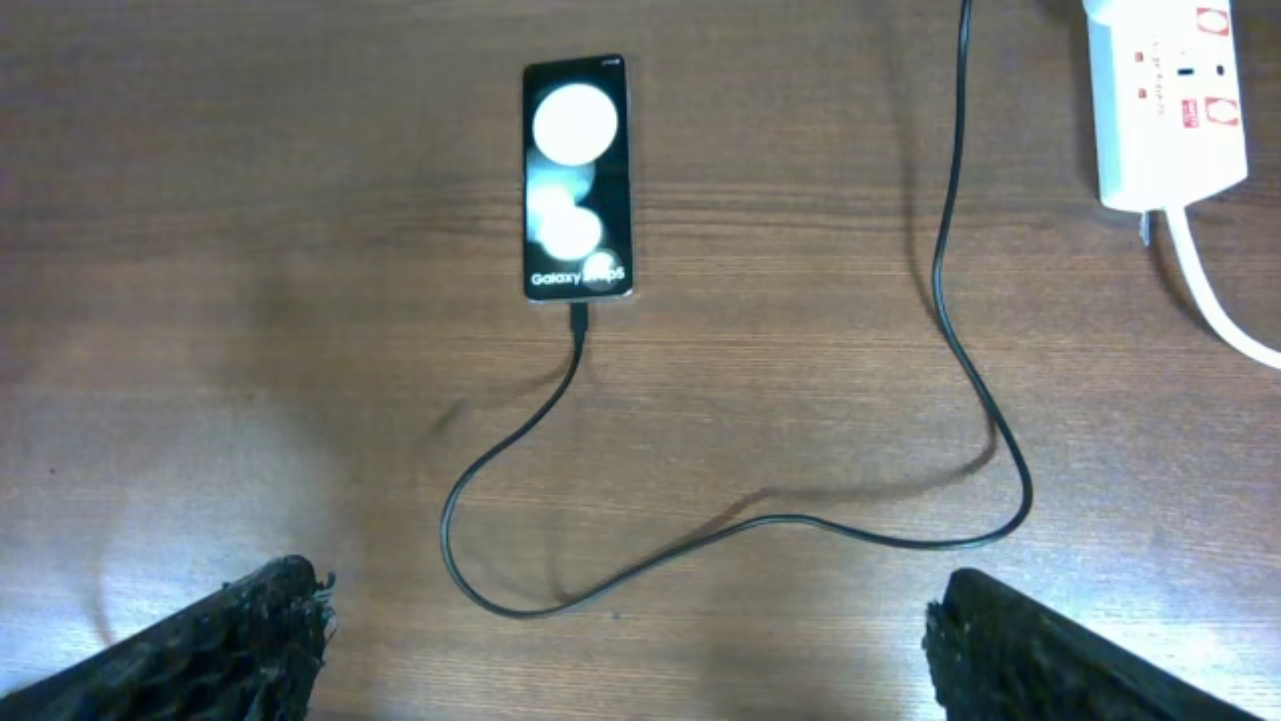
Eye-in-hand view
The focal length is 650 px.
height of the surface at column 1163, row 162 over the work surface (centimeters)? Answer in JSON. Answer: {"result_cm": 2.5}
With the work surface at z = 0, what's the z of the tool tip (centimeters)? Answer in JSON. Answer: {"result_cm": 29.8}
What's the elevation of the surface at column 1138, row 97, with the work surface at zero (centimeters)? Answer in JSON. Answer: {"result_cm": 2.7}
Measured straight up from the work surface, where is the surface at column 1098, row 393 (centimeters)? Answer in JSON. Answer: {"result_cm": 0.0}
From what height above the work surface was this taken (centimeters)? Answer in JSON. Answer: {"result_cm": 39.6}
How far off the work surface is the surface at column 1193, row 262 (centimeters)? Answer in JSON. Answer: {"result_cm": 1.9}
